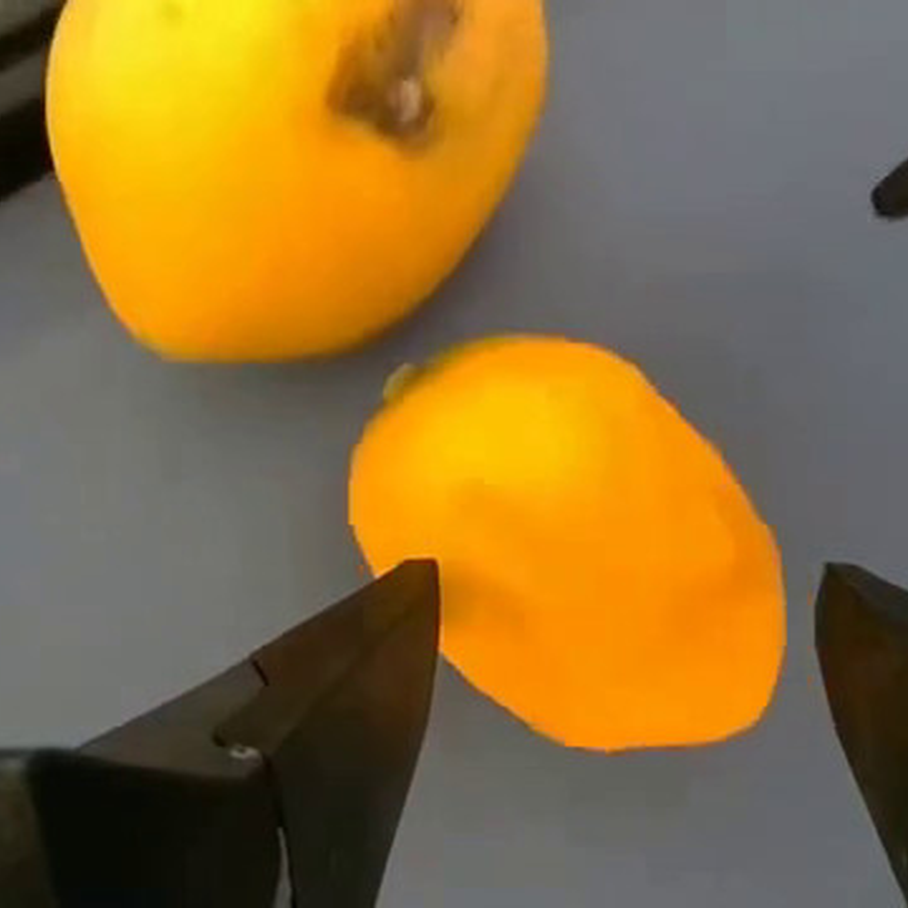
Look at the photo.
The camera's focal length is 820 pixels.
(1) How far does the large orange fruit near (x=538, y=477) extend at its longest?
Solution: 2.8 in
(2) Depth reading at the large orange fruit near (x=538, y=477)?
Solution: 4.3 in
(3) Does the large orange fruit near (x=538, y=477) measure wider than 4 in across?
Solution: no
